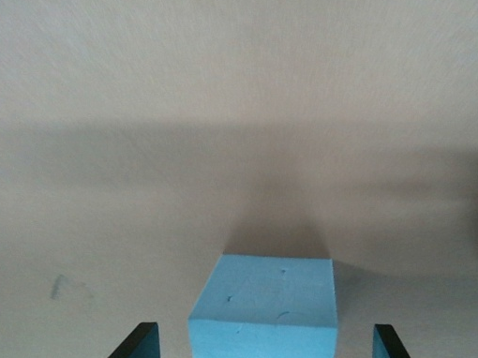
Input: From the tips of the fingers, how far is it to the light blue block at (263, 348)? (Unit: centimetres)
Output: 2.0 cm
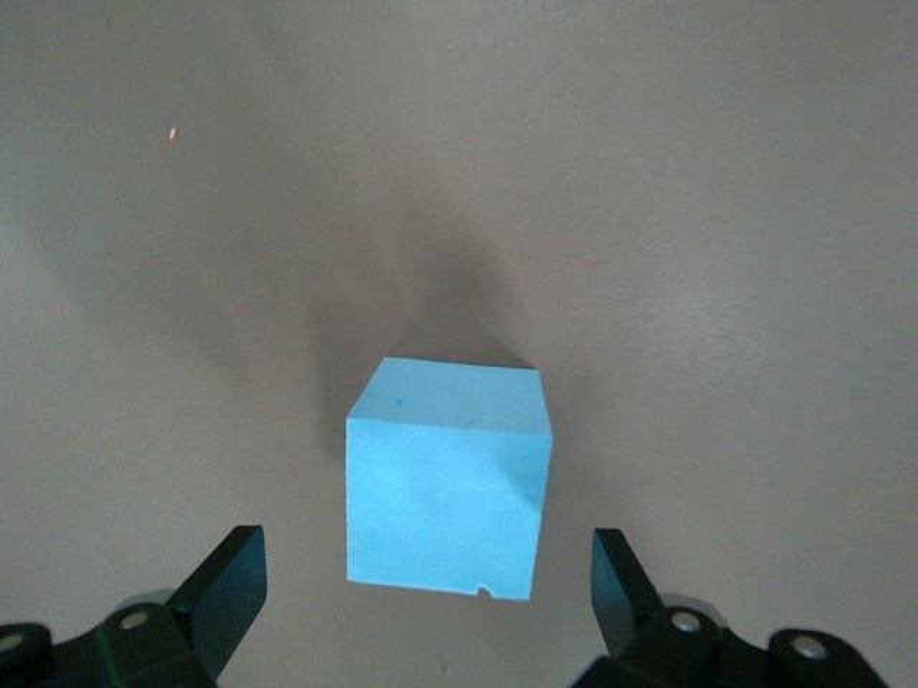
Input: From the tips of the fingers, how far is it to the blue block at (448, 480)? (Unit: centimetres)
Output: 2.4 cm
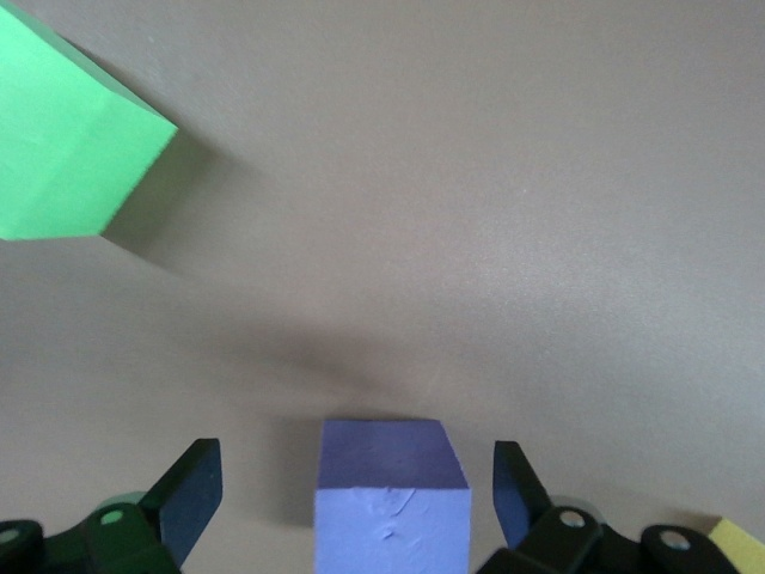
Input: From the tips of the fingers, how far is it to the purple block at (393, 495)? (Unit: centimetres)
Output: 1.9 cm
